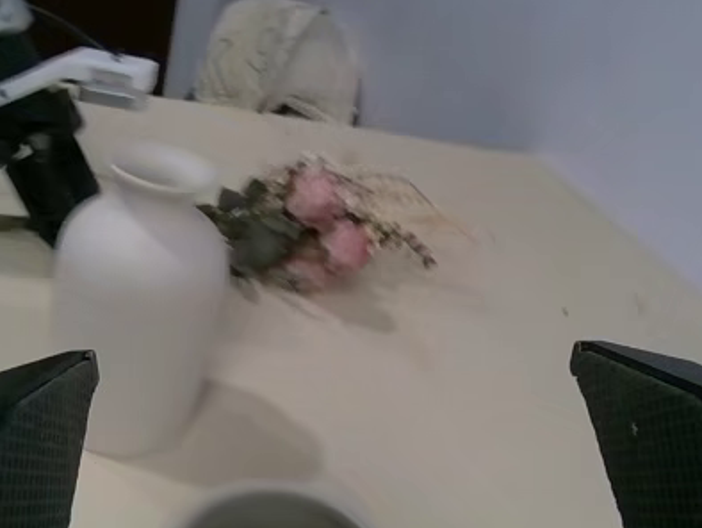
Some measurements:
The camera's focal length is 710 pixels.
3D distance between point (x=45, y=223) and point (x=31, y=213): 11 millimetres
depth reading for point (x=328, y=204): 462 millimetres
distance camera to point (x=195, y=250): 292 millimetres
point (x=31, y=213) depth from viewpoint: 400 millimetres
